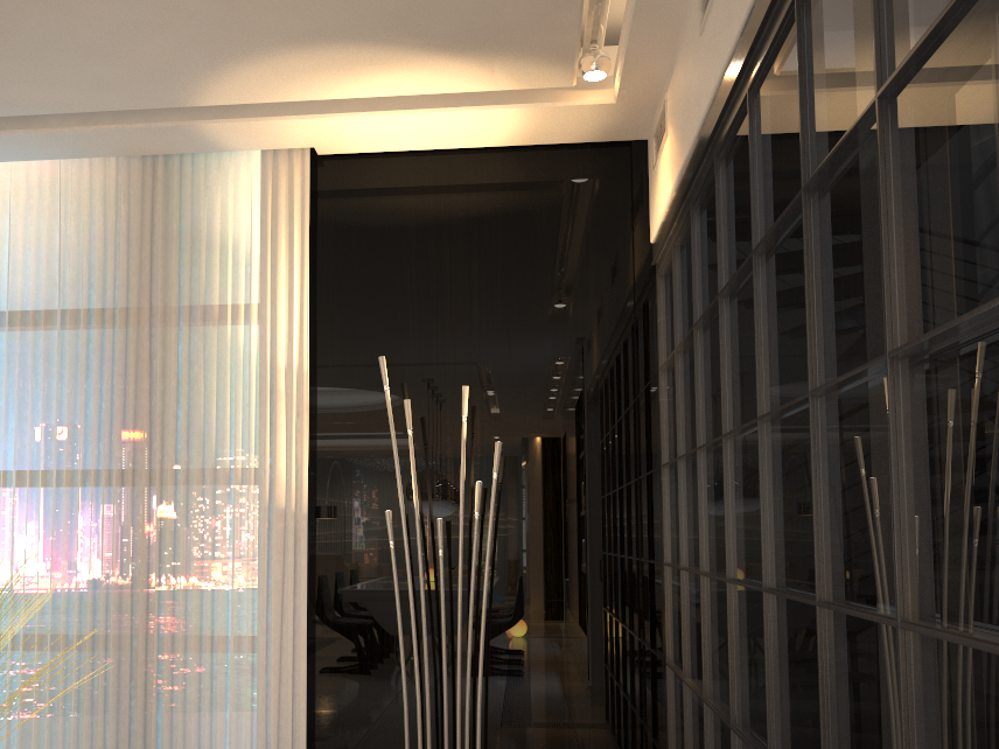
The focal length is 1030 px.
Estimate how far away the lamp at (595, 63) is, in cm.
334.9
